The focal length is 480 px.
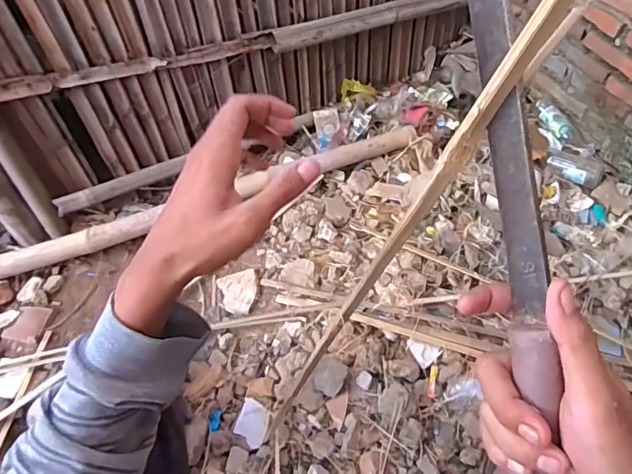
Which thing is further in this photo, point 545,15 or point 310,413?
point 310,413

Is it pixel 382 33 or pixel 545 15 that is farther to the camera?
pixel 382 33

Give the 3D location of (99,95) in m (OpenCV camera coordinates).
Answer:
(-0.536, -0.361, 1.227)

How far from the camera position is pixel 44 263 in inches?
53.79

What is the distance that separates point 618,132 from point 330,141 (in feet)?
2.857

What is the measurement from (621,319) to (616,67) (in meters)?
0.690

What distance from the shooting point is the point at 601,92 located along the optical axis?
1316mm

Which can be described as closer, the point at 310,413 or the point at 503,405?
the point at 503,405

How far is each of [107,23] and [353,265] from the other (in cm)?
82.2

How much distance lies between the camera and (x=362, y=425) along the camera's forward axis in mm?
1063

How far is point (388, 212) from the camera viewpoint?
1.373 metres

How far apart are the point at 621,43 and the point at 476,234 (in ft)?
2.154

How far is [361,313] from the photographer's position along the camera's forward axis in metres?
1.203

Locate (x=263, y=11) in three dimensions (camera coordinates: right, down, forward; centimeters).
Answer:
(-13.7, -59.8, 123.0)

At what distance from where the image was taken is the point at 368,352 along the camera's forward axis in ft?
3.699

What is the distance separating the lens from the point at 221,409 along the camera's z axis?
1.116 metres

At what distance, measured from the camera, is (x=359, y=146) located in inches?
56.91

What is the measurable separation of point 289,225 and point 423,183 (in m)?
0.408

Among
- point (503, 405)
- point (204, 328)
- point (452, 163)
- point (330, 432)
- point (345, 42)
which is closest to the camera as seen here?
point (503, 405)

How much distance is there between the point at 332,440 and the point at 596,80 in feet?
3.972

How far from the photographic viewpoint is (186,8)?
1141 mm

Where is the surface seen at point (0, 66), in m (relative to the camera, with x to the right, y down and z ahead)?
(-0.681, -0.377, 1.082)

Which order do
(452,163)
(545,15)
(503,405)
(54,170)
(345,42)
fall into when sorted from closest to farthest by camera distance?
(545,15)
(503,405)
(452,163)
(54,170)
(345,42)
